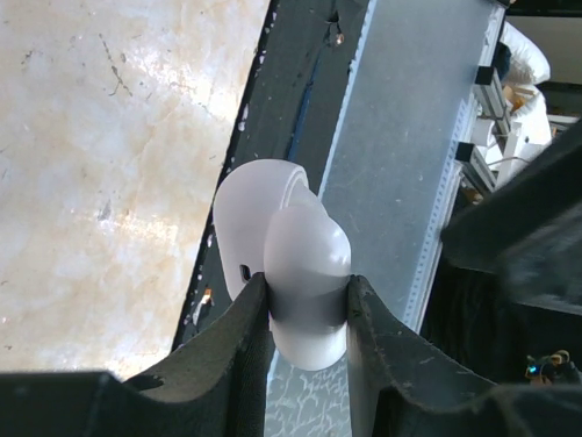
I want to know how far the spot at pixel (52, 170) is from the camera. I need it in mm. Estimated at 224 millimetres.
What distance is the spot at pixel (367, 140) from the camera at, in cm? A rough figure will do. It's about 49 centimetres away.
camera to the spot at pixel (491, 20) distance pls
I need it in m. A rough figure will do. I'd say 0.79 metres.
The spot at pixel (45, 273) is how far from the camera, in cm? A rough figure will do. Maybe 23 centimetres.
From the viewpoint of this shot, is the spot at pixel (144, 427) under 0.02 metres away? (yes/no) no
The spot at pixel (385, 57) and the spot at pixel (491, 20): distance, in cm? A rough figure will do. I get 42 centimetres.
